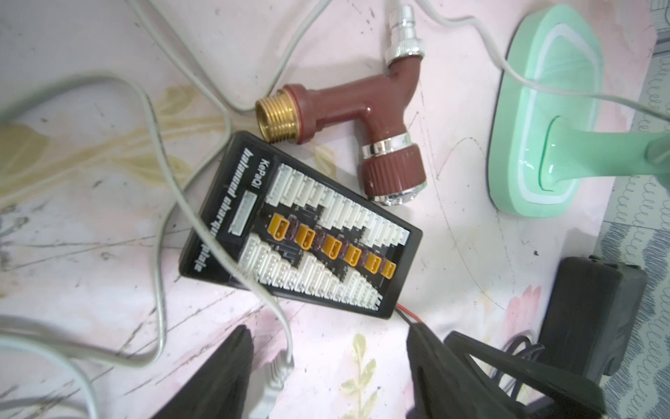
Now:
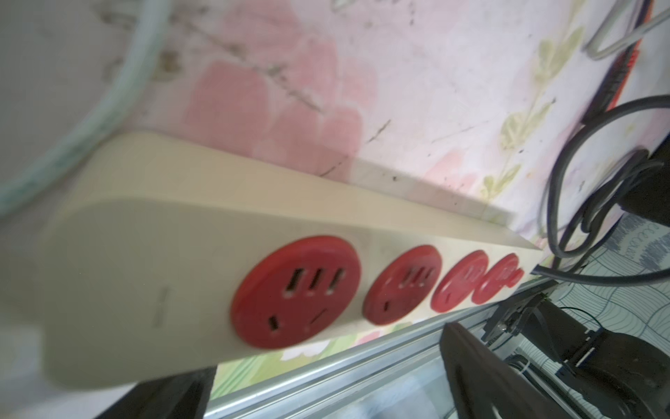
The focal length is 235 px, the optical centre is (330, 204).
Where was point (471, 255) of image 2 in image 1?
out of view
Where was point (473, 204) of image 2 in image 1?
out of view
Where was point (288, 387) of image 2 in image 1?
out of view
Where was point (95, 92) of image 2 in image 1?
out of view
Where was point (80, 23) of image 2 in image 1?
out of view
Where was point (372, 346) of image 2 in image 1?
out of view
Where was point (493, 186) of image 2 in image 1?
out of view
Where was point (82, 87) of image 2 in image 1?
out of view
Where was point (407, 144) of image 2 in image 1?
out of view
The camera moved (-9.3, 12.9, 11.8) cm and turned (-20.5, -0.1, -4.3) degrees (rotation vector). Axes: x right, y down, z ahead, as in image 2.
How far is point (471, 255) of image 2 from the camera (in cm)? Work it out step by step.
Same point in image 1: out of view, so can't triangulate
Depth by eye: about 10.8 cm
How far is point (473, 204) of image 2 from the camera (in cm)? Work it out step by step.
Same point in image 1: out of view, so can't triangulate
Depth by eye: about 14.8 cm
